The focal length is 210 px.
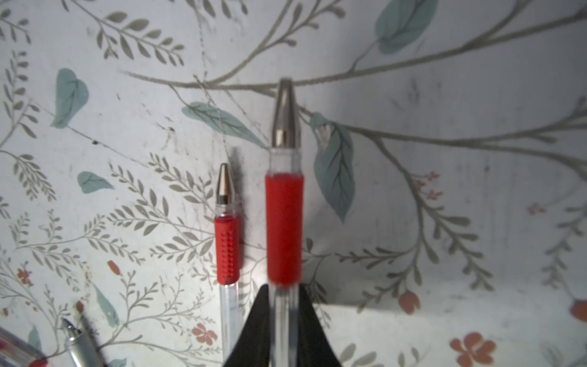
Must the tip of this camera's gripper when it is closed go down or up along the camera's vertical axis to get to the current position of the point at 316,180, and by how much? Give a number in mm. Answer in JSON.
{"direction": "up", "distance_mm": 51}

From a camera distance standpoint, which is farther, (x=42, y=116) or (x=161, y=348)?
(x=161, y=348)

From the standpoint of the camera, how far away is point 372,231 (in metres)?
0.082

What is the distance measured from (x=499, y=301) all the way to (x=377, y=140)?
7.4cm

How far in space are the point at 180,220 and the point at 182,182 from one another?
1.9 centimetres

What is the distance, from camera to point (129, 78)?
9.0 centimetres

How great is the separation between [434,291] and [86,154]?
0.563 ft

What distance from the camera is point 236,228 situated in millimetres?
89

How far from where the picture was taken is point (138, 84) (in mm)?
90

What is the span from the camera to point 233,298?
106mm

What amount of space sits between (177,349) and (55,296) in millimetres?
95

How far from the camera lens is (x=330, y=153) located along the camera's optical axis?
79 millimetres

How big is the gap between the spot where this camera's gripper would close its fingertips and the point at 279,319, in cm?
1.9

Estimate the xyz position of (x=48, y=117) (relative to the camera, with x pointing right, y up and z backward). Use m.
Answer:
(-0.120, 0.030, -0.105)

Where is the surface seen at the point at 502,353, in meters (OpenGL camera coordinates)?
(0.087, -0.064, -0.082)

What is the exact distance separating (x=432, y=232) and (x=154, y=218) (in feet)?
0.411

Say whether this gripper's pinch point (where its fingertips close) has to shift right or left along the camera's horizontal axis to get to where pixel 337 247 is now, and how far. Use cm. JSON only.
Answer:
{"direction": "right", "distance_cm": 2.2}

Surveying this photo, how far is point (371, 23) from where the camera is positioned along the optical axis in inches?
2.61

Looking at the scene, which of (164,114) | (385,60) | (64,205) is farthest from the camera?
(64,205)

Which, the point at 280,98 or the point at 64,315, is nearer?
the point at 280,98

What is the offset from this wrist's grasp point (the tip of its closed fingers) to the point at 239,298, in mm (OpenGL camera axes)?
(-24, -6, -10)

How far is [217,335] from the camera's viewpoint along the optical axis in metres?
0.115

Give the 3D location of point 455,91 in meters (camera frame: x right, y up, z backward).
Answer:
(0.055, 0.026, -0.066)

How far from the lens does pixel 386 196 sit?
0.078m

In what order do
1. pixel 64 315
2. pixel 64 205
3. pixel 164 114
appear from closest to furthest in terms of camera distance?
pixel 164 114 < pixel 64 205 < pixel 64 315

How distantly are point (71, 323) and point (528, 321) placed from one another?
9.96 inches

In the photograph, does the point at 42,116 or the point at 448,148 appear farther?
the point at 42,116
